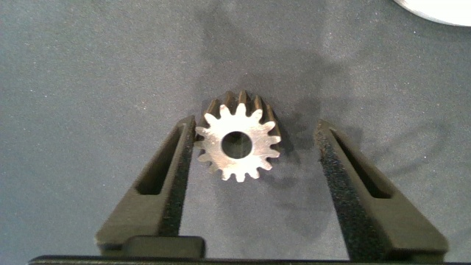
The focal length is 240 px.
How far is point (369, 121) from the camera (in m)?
0.133
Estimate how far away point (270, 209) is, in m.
0.161
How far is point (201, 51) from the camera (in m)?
0.121
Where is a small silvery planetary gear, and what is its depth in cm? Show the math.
Location: (238, 129)
Endpoints: (203, 116), (273, 157)
Size in pixels = √((273 - 203)² + (157 - 116)²) = 81 px
True size ≈ 3.9 cm
Distance = focal length × true size / size in pixels = 240 × 3.9 / 81 = 11.6 cm
